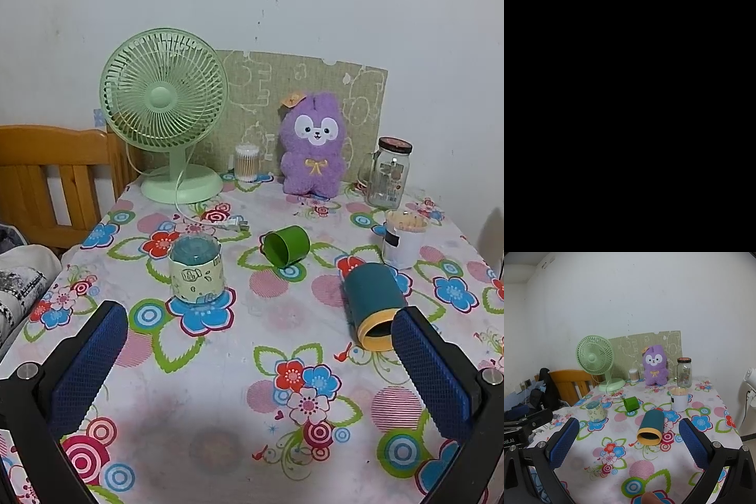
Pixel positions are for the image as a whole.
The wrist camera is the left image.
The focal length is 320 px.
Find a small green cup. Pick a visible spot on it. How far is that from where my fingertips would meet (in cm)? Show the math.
Where the fingertips would meet: at (256, 295), depth ≈ 13.1 cm
Small green cup: at (285, 246), depth ≈ 45.9 cm
Ahead = object depth − fingertip depth = 45.9 − 13.1 = 32.8 cm
Right of the fingertips ≈ 4.1 cm
Down from the fingertips ≈ 1.5 cm
Straight-line distance = √(ahead² + right² + down²) = √(32.8² + 4.1² + 1.5²) = 33.1 cm
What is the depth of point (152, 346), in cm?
31.2
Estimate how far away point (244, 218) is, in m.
0.57
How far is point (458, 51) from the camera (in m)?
0.59
